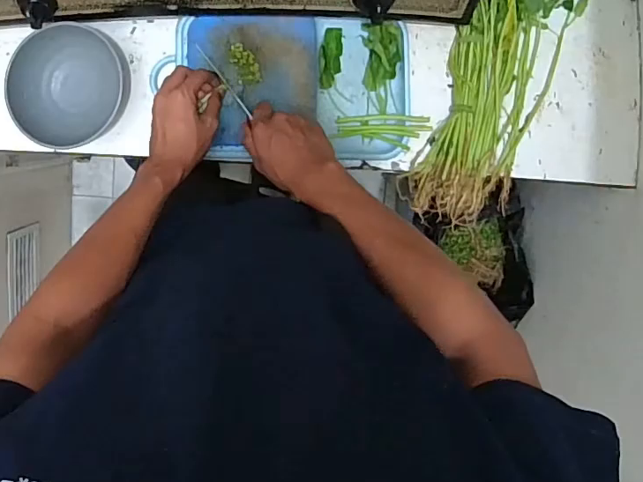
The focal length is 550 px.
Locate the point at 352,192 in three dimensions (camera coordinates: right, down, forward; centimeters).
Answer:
(3.2, -4.9, 56.1)

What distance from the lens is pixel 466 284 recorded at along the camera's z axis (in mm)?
457

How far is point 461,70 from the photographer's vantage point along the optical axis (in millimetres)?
705

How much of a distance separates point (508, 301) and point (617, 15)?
27.51 inches

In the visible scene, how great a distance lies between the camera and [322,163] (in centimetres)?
58.5

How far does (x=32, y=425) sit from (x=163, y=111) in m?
0.422

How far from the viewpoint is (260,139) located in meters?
0.608

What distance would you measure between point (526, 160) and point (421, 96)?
18.8cm

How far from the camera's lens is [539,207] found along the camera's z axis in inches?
44.12

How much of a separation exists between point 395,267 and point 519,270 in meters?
0.815

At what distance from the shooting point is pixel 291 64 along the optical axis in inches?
26.45

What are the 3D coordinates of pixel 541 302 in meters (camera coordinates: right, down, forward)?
(0.483, 0.138, 1.109)

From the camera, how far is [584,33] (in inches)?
29.43

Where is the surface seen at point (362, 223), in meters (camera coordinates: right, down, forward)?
(0.040, -0.017, 0.535)

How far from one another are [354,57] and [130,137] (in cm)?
32.2

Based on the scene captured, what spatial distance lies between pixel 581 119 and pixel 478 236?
0.466m

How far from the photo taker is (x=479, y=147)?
2.420 feet

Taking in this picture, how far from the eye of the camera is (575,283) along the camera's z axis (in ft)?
3.195
